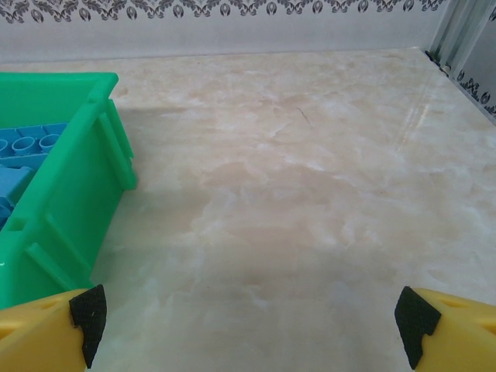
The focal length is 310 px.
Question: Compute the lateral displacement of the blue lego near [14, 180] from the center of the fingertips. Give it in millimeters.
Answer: Close to 118 mm to the left.

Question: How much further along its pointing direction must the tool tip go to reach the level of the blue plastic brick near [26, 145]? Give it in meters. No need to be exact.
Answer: Close to 0.12 m.

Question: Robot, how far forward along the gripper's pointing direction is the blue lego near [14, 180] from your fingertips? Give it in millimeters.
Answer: About 71 mm, forward only.

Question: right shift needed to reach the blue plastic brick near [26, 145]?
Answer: No.

